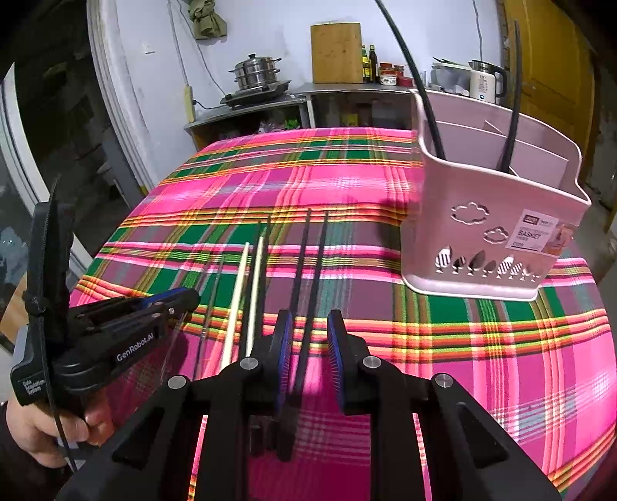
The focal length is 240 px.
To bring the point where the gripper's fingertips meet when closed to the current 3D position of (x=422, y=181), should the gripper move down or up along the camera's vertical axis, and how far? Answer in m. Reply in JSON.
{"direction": "up", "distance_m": 0.085}

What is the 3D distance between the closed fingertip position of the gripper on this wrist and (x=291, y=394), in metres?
0.055

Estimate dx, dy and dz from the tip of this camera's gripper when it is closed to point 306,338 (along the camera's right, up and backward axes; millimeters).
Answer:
(-2, -21, -37)

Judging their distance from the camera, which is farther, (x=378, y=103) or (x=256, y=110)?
(x=378, y=103)

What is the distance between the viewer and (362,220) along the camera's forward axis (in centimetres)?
24.4

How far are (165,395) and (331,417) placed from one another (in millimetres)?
106

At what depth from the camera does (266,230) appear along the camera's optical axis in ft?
0.846

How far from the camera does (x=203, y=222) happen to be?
0.294 metres

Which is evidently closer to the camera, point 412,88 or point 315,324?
point 315,324

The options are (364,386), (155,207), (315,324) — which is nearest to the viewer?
(364,386)

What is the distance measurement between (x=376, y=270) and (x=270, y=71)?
1.382 m

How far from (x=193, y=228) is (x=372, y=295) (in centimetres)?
23.8

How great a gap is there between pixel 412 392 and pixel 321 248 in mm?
171

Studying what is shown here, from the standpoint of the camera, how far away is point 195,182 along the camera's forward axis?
0.392 m

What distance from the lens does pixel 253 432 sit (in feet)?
0.400

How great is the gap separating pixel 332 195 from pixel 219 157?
0.332m

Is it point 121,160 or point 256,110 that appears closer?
point 256,110

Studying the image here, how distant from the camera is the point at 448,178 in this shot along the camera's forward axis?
0.355 ft

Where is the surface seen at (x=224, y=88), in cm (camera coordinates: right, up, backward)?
(-59.8, 123.0, -130.6)

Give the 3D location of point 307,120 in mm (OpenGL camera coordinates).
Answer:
(3, 711, -1073)

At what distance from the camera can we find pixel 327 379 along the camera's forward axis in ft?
0.469

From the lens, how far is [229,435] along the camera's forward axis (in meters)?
0.047

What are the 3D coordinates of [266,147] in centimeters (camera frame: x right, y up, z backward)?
(-8.6, 23.8, -46.0)

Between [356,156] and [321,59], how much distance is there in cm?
131.0

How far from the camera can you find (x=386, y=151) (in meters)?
0.366

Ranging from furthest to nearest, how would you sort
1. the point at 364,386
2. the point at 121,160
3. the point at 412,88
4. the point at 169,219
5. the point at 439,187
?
the point at 121,160
the point at 412,88
the point at 169,219
the point at 439,187
the point at 364,386

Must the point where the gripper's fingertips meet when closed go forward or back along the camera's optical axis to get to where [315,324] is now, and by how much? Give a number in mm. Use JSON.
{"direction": "forward", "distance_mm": 44}
